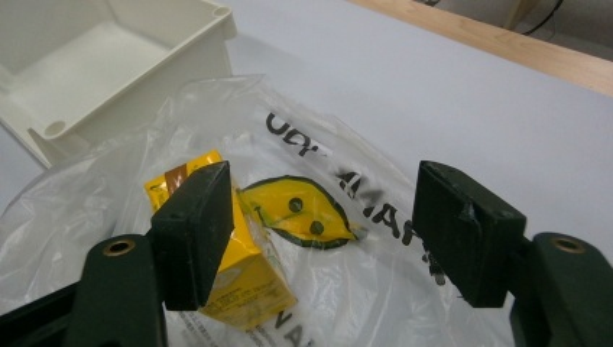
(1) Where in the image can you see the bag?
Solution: column 318, row 217
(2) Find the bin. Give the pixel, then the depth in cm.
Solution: column 109, row 65, 40.5 cm
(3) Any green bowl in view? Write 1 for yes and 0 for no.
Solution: 0
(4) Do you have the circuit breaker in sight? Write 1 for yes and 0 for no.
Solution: 0
